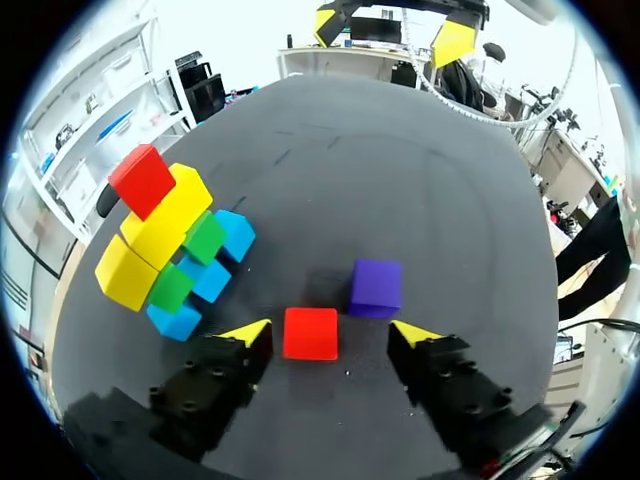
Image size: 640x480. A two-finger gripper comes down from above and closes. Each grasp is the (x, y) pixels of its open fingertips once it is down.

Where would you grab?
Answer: [[334, 285], [408, 306]]

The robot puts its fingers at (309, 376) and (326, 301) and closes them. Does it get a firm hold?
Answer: Yes

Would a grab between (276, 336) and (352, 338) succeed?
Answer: Yes

